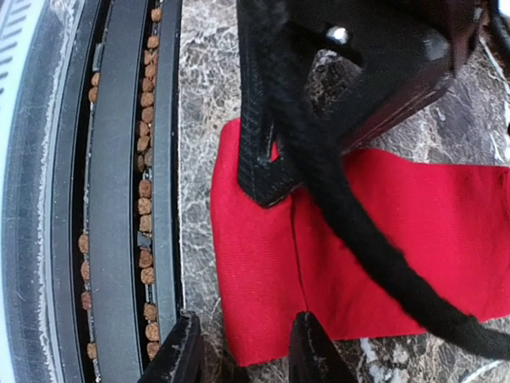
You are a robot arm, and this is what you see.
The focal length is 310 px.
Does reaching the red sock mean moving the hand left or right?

right

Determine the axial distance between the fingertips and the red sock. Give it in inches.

2.0

